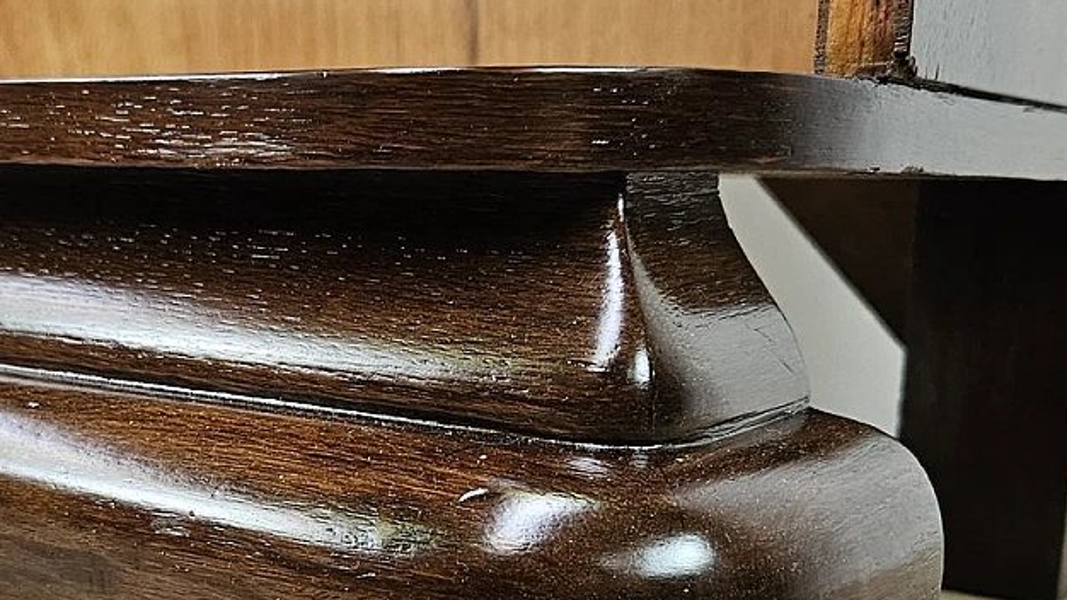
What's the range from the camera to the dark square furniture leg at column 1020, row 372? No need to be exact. about 68 centimeters
